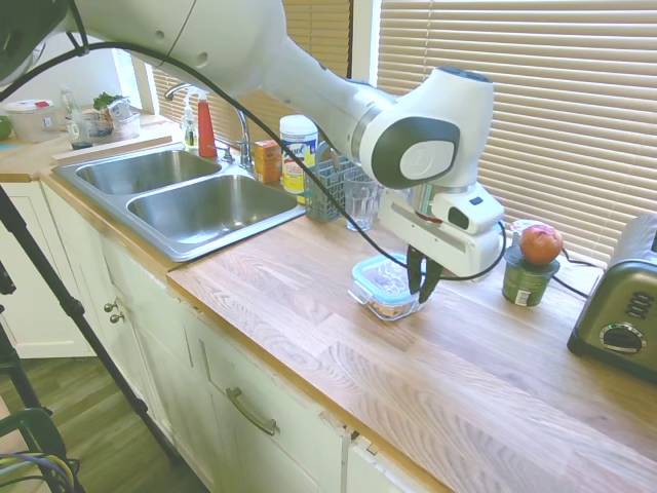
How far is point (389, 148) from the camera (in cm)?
42.2
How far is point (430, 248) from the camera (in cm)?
57.8
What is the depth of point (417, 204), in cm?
53.6
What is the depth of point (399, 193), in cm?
59.5
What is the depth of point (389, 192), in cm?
61.3
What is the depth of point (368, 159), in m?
0.443
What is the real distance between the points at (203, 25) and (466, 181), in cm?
34.7
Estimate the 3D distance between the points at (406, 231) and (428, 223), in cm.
4.9
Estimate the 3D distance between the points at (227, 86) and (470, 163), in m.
0.305
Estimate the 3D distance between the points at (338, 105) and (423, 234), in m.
0.219
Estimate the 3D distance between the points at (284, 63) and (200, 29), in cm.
15.5
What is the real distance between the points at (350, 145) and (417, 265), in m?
0.241
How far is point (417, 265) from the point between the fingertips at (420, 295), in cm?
6.2
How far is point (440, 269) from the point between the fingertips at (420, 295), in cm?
6.9
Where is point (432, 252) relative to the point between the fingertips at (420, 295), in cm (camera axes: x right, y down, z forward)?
-0.1, -7.2, -8.2
